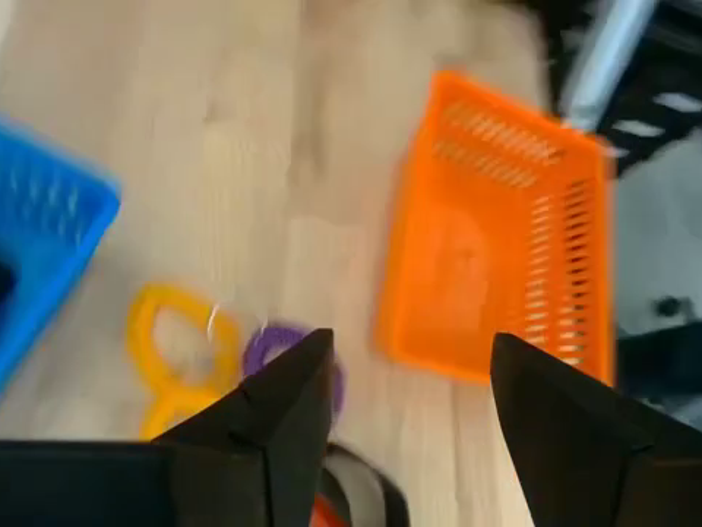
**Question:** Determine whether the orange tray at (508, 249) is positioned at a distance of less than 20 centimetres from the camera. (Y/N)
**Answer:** N

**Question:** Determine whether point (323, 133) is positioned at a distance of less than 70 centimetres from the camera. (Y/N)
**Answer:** Y

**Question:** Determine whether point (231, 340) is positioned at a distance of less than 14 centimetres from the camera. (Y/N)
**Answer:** N

